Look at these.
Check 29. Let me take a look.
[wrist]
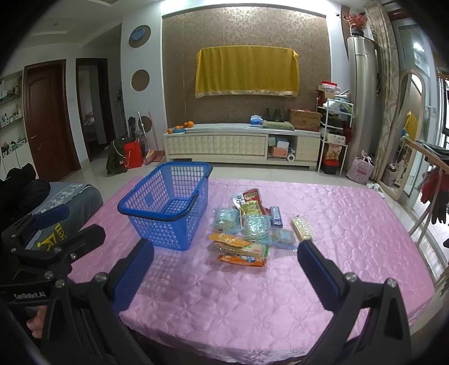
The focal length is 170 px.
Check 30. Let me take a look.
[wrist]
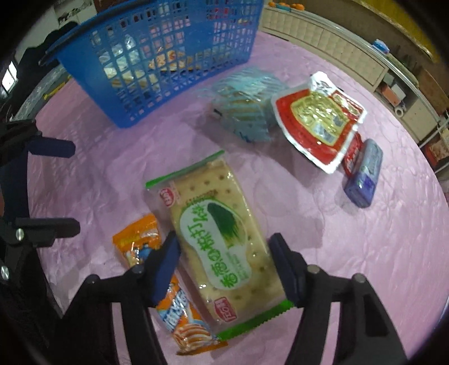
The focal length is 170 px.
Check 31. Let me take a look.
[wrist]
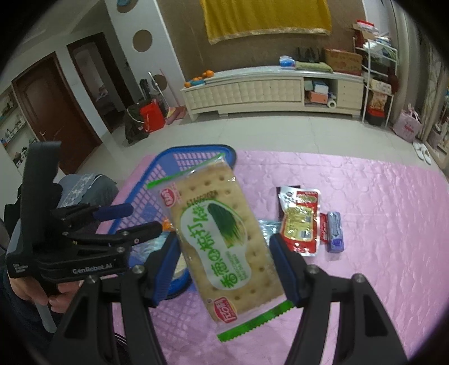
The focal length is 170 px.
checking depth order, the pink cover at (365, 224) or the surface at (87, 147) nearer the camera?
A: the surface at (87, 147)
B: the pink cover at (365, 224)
B: the pink cover at (365, 224)
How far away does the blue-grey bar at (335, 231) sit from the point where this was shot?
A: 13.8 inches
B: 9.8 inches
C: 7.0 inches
B: 9.8 inches
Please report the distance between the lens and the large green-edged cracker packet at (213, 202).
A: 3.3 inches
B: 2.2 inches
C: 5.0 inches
C: 5.0 inches
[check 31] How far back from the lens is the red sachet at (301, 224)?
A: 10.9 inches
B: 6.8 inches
A: 10.9 inches
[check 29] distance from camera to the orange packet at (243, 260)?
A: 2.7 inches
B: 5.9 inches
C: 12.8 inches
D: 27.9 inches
C: 12.8 inches
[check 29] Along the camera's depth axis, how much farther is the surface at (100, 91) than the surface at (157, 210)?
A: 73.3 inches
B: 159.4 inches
A: 73.3 inches
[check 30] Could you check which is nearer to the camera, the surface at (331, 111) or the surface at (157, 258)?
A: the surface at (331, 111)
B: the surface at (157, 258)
B: the surface at (157, 258)
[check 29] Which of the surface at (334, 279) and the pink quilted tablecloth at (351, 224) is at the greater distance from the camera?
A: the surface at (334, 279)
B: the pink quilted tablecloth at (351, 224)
B: the pink quilted tablecloth at (351, 224)
